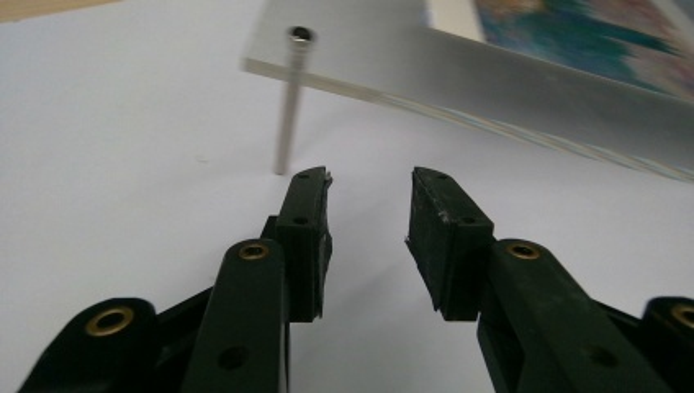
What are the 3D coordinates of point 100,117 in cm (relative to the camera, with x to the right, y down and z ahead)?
(-12.5, -4.1, 17.9)

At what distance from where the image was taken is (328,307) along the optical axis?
5.10 inches

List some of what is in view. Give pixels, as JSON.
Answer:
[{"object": "metal standoff post", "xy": [288, 105]}]

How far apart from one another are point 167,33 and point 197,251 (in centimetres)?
16.4

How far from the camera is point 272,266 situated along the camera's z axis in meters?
0.068

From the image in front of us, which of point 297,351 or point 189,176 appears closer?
point 297,351

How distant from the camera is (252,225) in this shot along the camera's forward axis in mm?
148

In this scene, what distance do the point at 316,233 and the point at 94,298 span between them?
10.0 centimetres

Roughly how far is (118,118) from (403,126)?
0.480 ft

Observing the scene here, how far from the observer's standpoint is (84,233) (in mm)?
140

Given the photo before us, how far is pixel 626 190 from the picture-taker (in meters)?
0.172

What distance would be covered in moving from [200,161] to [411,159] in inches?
3.97

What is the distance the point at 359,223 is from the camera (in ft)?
0.497

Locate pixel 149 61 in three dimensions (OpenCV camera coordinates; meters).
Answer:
(-0.117, -0.080, 0.209)

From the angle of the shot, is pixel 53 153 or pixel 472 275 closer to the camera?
pixel 472 275

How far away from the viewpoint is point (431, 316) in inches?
5.11

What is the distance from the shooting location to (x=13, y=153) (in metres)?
0.162

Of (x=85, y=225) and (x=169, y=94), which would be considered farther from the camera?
(x=169, y=94)
